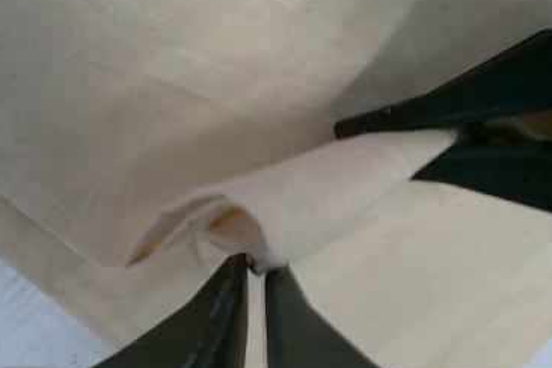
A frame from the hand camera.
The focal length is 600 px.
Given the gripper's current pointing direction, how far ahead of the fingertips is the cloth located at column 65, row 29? 47 mm.
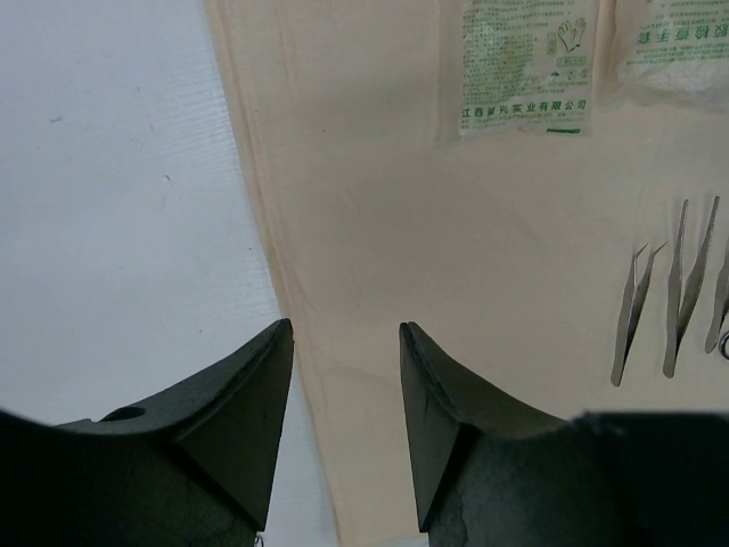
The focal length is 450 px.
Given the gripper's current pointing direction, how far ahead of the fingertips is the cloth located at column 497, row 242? 130 mm.
